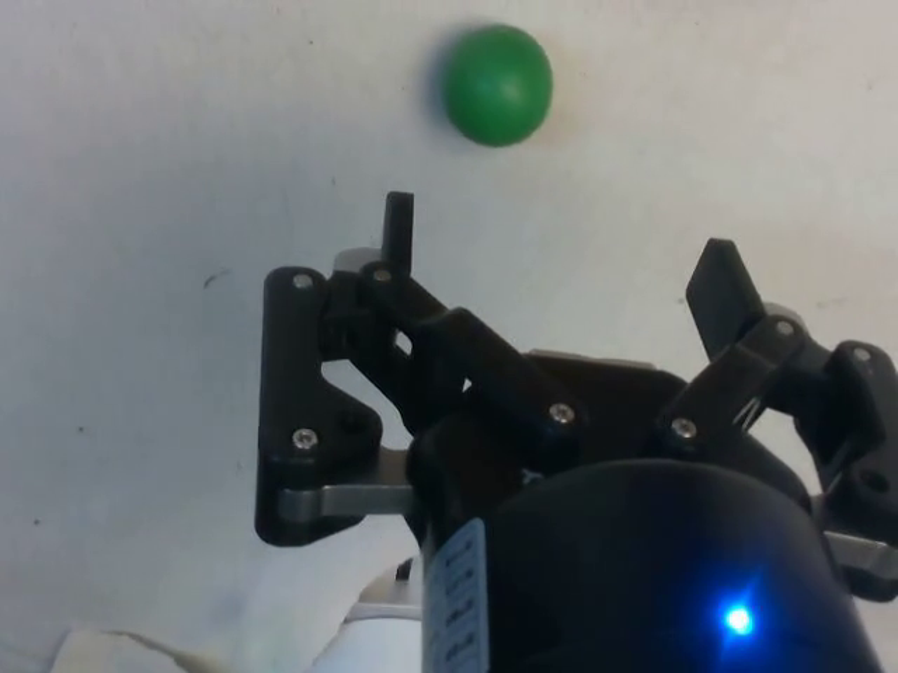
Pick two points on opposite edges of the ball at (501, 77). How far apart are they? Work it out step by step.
True size ~ 4.3 cm
Edge pixels: (453, 126), (536, 42)
Size in pixels = sqrt((536 - 453)**2 + (126 - 42)**2) = 118 px
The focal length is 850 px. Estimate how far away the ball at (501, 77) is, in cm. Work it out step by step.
Depth = focal length * true size / size in pixels = 850 * 4.3 / 118 = 31.0 cm
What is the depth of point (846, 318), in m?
0.428
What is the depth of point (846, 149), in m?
0.372
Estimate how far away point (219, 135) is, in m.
0.363
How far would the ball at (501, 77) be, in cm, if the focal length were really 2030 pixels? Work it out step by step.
Depth = focal length * true size / size in pixels = 2030 * 4.3 / 118 = 74.0 cm
